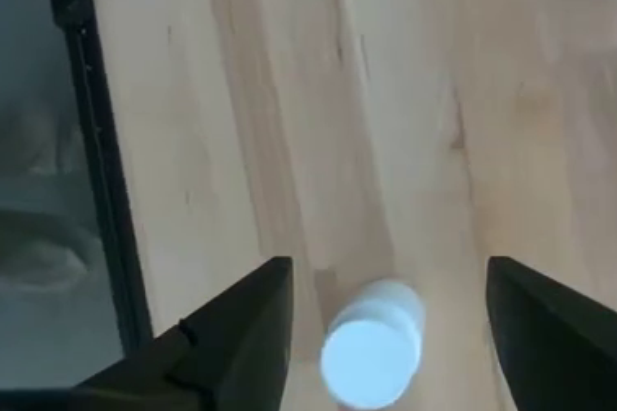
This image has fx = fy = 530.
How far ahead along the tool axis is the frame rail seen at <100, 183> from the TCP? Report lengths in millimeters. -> About 186 mm, forward only.
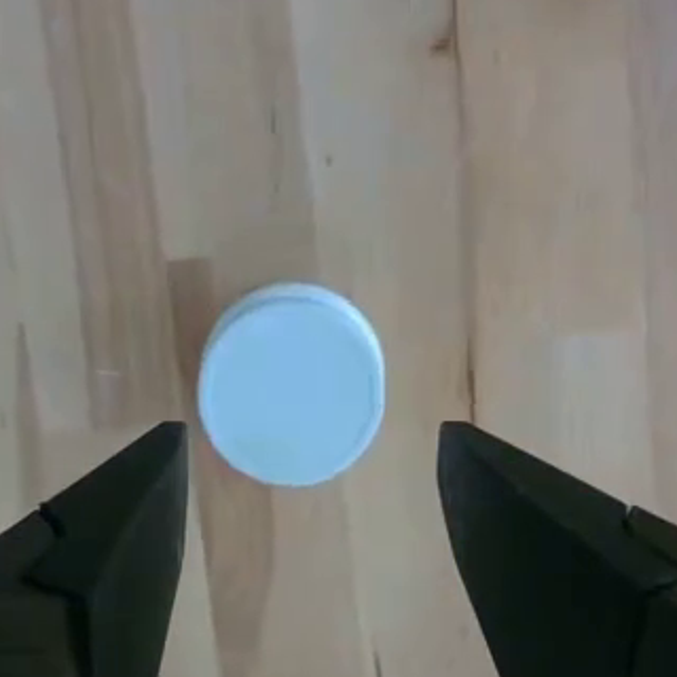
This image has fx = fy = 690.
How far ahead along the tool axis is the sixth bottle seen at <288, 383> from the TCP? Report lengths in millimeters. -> About 23 mm, forward only.
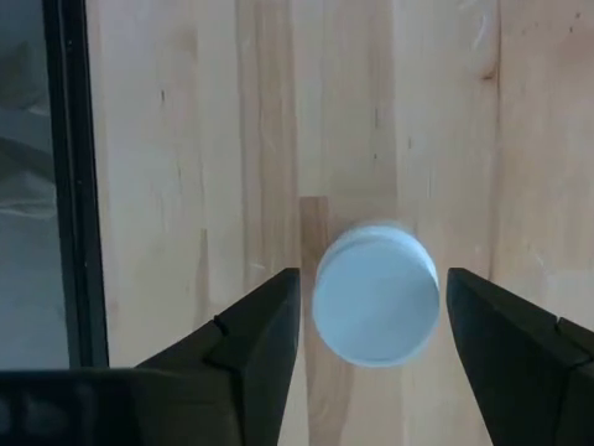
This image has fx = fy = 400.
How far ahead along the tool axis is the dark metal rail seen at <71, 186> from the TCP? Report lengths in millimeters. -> About 86 mm, forward only.
